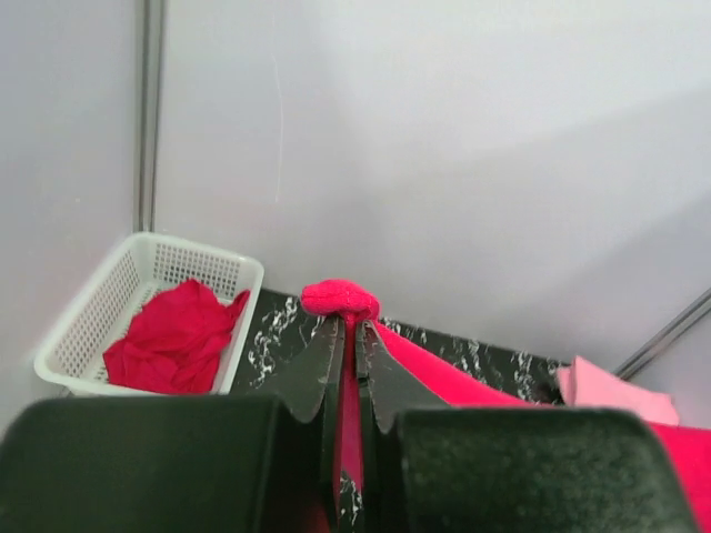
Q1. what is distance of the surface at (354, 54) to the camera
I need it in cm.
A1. 65.7 cm

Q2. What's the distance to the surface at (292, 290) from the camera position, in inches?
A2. 38.2 in

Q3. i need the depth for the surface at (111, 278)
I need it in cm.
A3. 74.3 cm

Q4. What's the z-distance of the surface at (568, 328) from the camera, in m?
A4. 1.036 m

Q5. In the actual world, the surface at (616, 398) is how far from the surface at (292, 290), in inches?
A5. 30.2 in

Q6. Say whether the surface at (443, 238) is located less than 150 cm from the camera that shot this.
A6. yep

